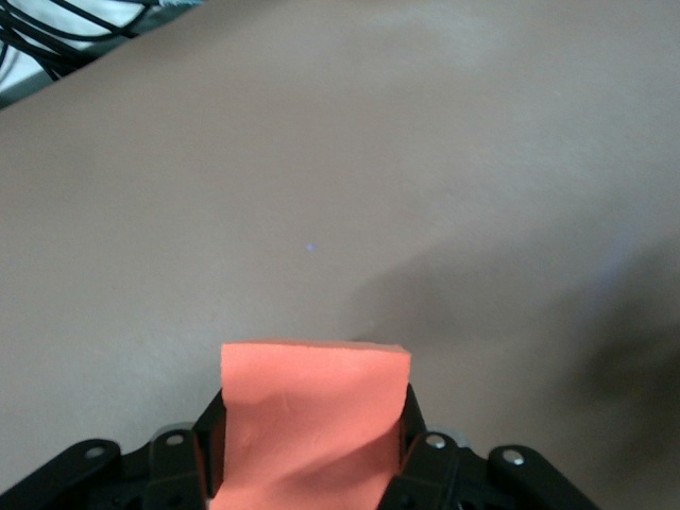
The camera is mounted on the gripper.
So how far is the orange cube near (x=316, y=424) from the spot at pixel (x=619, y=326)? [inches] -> 10.7 in
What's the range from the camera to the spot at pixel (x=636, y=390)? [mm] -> 299 mm
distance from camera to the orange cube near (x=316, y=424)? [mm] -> 130 mm
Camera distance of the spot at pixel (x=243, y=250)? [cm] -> 31.1 cm
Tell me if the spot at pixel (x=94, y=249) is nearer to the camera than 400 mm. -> yes
